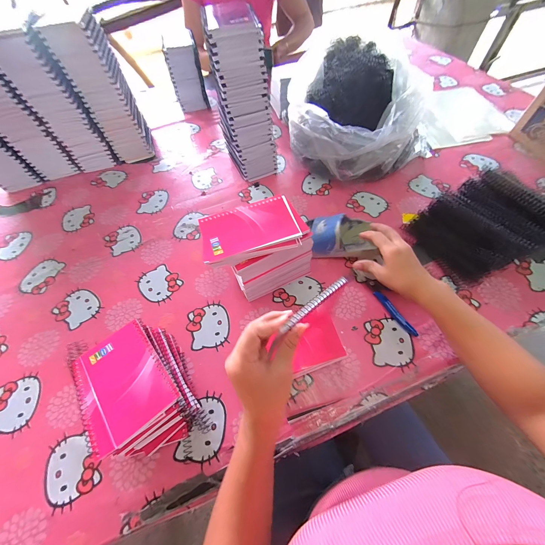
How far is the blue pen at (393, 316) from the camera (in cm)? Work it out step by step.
Opposite edges: (374, 291), (415, 337)
Actual span across the line of sight: about 10.5 cm
Span in pixels = sqrt((415 - 374)^2 + (337 - 291)^2) = 62 px
Focal length: about 250 px
Depth = focal length * actual span / span in pixels = 250 * 10.5 / 62 = 42.3 cm
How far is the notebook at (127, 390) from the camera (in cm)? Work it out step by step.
Opposite edges: (93, 347), (152, 450)
Actual span across the line of sight: about 15.1 cm
Span in pixels = sqrt((152 - 93)^2 + (450 - 347)^2) = 119 px
Depth = focal length * actual span / span in pixels = 250 * 15.1 / 119 = 31.7 cm
